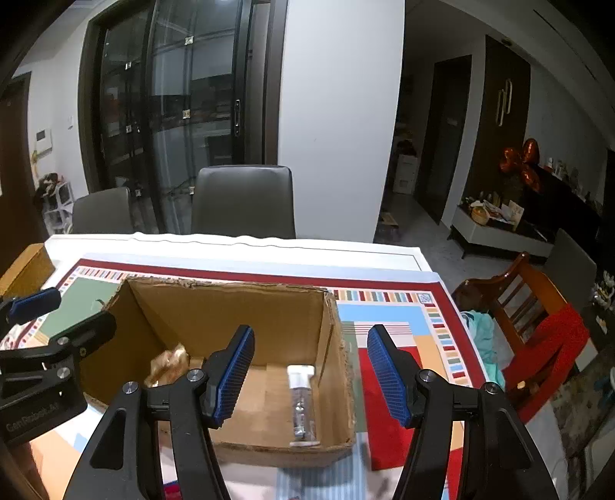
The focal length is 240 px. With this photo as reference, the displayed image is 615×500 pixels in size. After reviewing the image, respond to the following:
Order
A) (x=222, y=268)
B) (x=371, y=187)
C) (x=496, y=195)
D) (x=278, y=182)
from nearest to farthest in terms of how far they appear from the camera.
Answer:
(x=222, y=268) → (x=278, y=182) → (x=371, y=187) → (x=496, y=195)

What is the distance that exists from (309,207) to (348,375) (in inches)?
48.96

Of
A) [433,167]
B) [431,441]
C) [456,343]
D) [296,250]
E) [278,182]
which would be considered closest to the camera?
[431,441]

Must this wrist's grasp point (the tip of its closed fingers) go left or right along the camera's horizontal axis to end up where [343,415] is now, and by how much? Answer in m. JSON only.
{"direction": "right", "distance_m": 0.021}

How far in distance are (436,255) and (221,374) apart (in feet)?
7.221

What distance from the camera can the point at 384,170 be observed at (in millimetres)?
1183

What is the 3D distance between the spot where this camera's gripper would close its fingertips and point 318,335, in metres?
0.139

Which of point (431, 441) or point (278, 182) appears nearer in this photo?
point (431, 441)

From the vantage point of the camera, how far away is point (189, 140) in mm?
1178

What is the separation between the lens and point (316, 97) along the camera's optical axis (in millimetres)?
956

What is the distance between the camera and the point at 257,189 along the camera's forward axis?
78.4 centimetres

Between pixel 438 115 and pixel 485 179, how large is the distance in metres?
1.245

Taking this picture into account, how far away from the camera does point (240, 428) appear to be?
8.88 inches

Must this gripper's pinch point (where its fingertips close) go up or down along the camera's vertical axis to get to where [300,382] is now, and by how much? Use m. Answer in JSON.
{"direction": "down", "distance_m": 0.108}

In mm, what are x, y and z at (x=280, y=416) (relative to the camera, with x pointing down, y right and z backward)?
(182, -37, -242)

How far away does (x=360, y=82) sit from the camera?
2.939 feet

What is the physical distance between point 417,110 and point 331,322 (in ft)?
12.385

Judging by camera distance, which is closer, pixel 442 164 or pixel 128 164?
pixel 128 164

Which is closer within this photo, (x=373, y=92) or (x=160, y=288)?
(x=160, y=288)

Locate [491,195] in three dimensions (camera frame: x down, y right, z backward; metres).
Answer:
(-0.707, 1.846, -1.841)

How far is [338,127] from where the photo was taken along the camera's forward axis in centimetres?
105.0

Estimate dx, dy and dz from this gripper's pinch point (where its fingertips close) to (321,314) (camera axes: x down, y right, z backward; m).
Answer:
(0.014, 0.010, -0.112)

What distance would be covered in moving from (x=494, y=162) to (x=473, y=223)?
0.741 metres

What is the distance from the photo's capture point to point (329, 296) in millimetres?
220

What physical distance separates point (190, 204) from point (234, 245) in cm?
118.1

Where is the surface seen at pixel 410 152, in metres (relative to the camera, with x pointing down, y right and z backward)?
(-1.631, 1.451, -2.963)

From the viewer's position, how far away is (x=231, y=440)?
0.211 metres
